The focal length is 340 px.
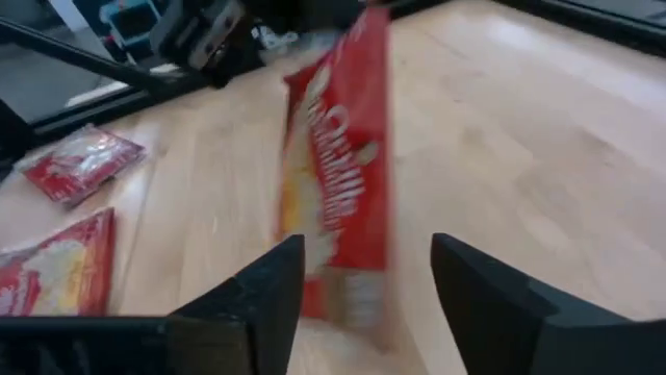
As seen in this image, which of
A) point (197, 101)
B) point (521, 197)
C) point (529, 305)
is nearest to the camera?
point (529, 305)

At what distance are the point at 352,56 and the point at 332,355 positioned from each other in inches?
6.17

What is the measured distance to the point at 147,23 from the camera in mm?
2097

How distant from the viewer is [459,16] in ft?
1.525

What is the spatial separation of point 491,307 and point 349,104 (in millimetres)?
114

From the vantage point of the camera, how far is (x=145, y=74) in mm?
481

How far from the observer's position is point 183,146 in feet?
1.284

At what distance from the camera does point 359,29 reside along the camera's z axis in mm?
159

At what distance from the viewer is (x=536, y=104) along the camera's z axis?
290 mm

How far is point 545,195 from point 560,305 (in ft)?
0.626

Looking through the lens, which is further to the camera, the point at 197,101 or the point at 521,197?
the point at 197,101

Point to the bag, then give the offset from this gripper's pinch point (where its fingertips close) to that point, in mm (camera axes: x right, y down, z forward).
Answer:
(338,188), offset (-9, -19, 59)

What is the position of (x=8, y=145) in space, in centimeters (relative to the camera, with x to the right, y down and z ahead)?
(-47.2, -6.3, 48.1)

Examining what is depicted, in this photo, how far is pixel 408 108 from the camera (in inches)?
13.12

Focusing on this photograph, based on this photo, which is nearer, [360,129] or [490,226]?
[360,129]

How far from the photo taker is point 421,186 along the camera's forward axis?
0.839 ft

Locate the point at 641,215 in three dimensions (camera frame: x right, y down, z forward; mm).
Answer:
(181, 16, 197)

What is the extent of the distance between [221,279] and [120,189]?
0.202 metres
